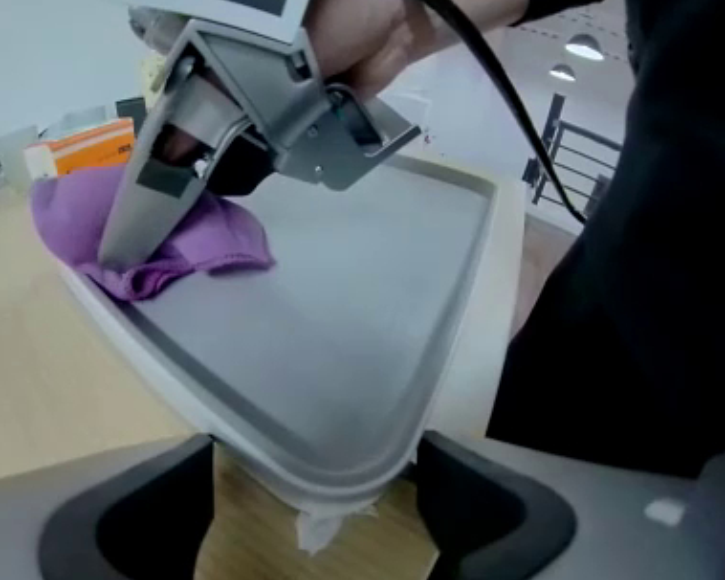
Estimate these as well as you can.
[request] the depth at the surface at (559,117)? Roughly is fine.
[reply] about 269cm
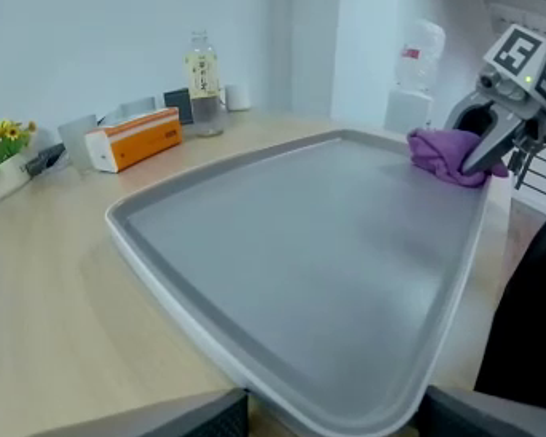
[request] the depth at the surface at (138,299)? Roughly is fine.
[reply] about 15cm
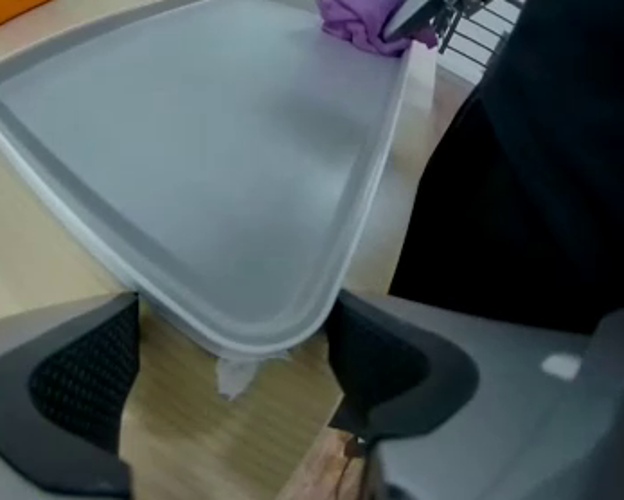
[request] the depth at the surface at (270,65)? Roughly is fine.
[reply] about 18cm
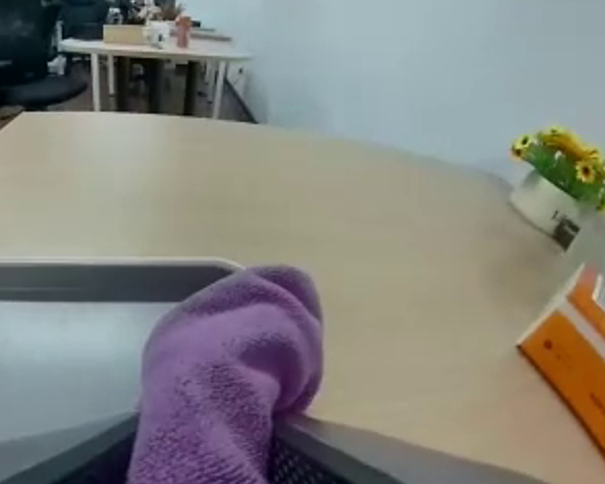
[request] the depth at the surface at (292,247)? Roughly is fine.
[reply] about 25cm
